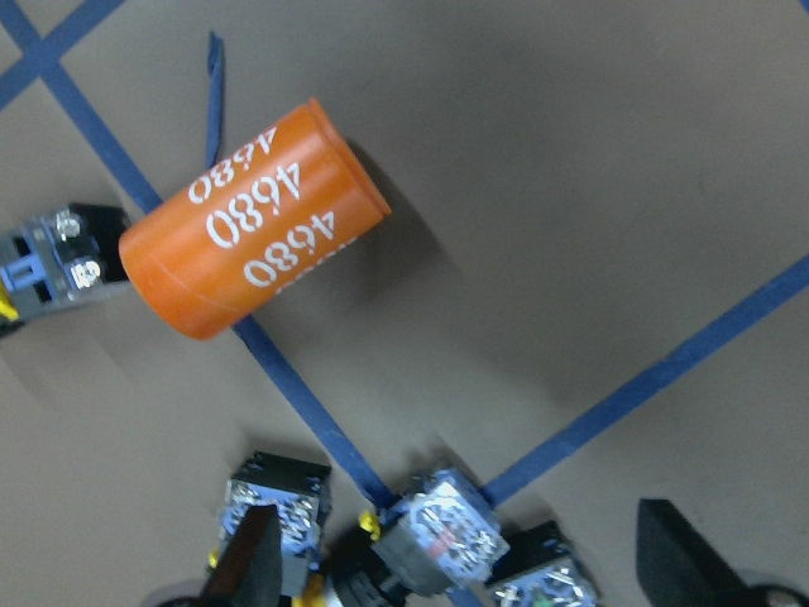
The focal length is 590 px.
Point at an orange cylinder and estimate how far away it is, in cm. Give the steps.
Pixel: (259, 220)
Endpoints: (145, 300), (353, 154)
Apparent size = sqrt((353 - 145)^2 + (300 - 154)^2) = 254 px
Physical size: about 8.0 cm
Distance from the camera = focal length * physical size / apparent size = 590 * 8.0 / 254 = 18.6 cm
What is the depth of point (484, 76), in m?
0.22
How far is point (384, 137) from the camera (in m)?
0.22
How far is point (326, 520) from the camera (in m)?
0.24
